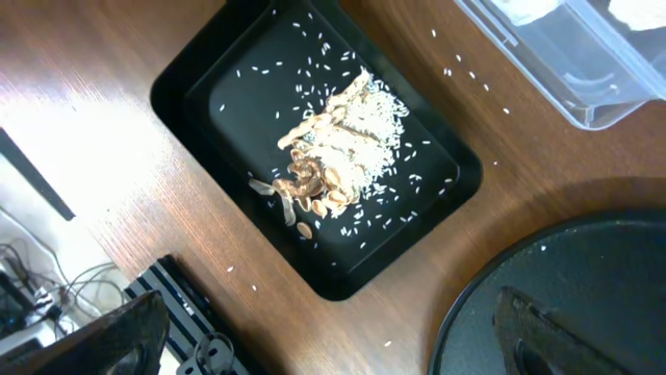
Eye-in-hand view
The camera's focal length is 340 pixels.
How much more forward travel do the fingers need to be level with the shallow black tray @ <198, 73> in millimetres? Leave out the unit.
283
Which way, and how far, should the hand shift sideways to be centered on the shallow black tray @ <198, 73> in millimetres? Leave out the unit. Use signs: + is right.
-136
